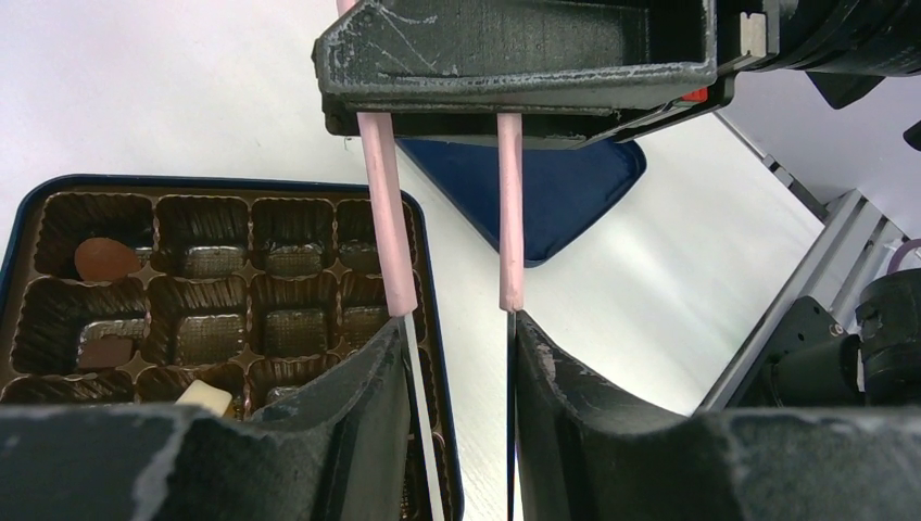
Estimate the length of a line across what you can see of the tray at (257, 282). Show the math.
Real size: about 9.9 cm
Edge pixels: (190, 382), (199, 179)
Apparent size = sqrt((199 - 190)^2 + (382 - 179)^2) = 203 px
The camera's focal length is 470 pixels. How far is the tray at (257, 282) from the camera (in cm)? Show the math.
Distance = focal length * real size / apparent size = 470 * 9.9 / 203 = 22.9 cm
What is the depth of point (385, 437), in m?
0.09
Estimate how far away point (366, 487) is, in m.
0.08
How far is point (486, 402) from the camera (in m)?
0.29
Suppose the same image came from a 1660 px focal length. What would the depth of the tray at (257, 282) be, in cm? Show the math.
Distance = focal length * real size / apparent size = 1660 * 9.9 / 203 = 81.0 cm
